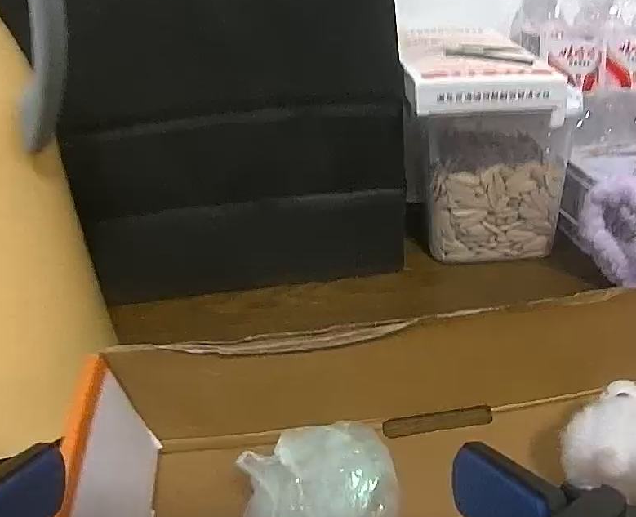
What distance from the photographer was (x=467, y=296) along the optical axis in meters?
0.428

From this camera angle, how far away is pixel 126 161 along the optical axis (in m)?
0.399

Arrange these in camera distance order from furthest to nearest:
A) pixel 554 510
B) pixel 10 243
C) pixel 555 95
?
pixel 555 95
pixel 10 243
pixel 554 510

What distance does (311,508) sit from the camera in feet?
0.714

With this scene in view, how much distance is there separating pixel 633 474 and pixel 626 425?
22mm

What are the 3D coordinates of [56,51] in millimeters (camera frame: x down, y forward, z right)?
(-92, 239, -112)

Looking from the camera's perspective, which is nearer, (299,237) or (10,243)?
(10,243)

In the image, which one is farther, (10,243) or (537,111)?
(537,111)

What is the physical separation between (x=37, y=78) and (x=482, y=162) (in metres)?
0.290

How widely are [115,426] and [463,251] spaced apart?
0.940 feet

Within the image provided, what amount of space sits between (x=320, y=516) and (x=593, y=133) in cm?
41.8

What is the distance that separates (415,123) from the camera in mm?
415

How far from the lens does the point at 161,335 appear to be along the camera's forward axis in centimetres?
41.4

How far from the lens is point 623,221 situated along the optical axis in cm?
37.4

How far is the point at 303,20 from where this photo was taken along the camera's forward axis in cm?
36.4

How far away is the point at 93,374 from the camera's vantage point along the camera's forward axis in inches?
10.03

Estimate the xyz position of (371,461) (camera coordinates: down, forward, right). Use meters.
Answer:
(0.084, 0.242, 0.023)
